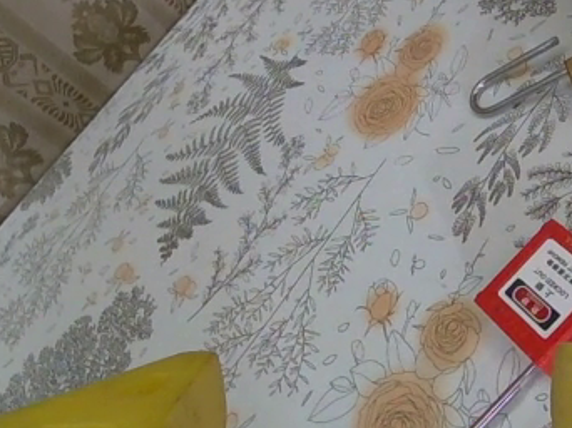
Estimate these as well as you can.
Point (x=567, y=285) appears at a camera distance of 9.0in.
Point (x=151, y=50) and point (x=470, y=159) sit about 15.2in from each other.
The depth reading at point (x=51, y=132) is 23.3in.
